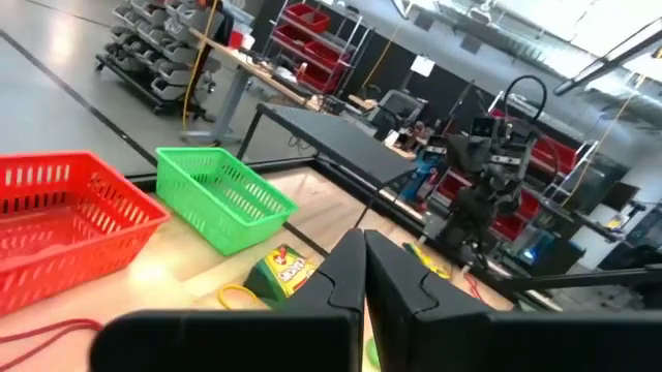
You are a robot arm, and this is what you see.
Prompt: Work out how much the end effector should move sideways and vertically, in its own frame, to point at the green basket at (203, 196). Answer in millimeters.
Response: 150 mm to the left and 74 mm down

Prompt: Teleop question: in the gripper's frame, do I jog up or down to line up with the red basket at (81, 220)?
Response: down

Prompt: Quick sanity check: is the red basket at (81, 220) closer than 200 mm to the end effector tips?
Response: no

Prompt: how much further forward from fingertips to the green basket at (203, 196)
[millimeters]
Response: approx. 235 mm

